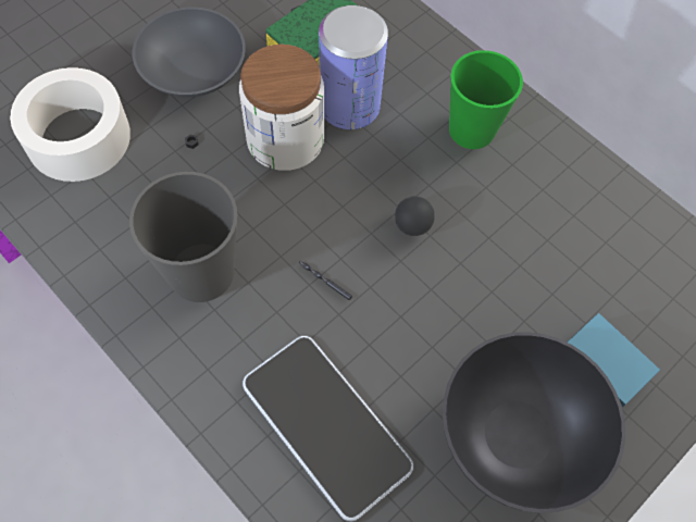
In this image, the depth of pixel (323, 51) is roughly 75.4cm.
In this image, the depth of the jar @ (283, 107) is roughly 72.5cm.
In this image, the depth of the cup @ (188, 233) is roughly 75.7cm.
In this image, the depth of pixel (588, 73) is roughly 112.4cm.
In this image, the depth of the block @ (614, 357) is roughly 71.3cm.
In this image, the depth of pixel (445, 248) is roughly 78.7cm.
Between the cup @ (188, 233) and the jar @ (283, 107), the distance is 15.2cm.
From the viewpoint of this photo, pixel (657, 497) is 147.1cm away.
